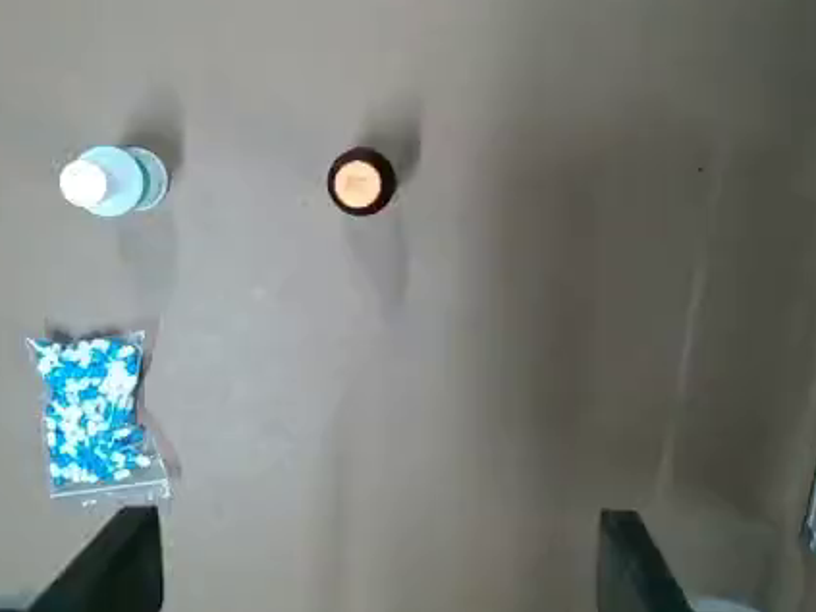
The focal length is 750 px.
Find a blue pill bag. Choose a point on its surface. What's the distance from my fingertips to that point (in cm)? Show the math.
Where the fingertips would meet: pixel (384, 522), depth ≈ 15.6 cm
Blue pill bag: pixel (101, 450), depth ≈ 57.9 cm
Forward = object depth − fingertip depth = 57.9 − 15.6 = 42.3 cm
Right of the fingertips ≈ -24.2 cm
Down from the fingertips ≈ 8.3 cm
Total distance = √(forward² + right² + down²) = √(42.3² + (-24.2)² + 8.3²) = 49.4 cm
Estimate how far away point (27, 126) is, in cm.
54.6
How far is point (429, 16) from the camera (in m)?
0.54
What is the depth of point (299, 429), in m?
0.59
